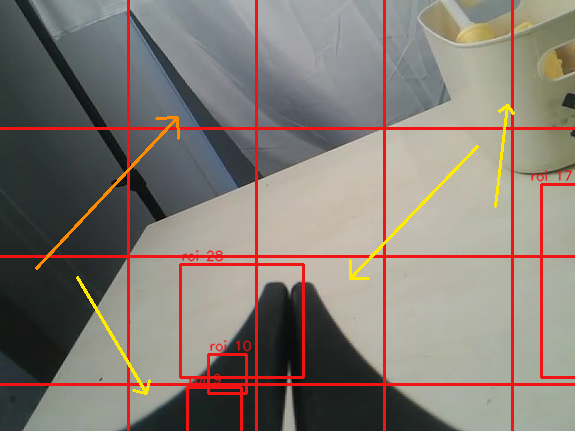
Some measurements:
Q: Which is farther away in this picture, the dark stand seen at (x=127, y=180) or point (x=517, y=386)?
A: the dark stand seen at (x=127, y=180)
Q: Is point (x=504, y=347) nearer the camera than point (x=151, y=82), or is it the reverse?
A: point (x=504, y=347)
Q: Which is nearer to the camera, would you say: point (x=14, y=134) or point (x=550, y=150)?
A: point (x=550, y=150)
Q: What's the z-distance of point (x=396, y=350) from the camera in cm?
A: 33.7 centimeters
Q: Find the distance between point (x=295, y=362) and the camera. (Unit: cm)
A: 9.3 centimeters
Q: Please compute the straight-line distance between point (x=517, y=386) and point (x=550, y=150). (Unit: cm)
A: 22.3 centimeters
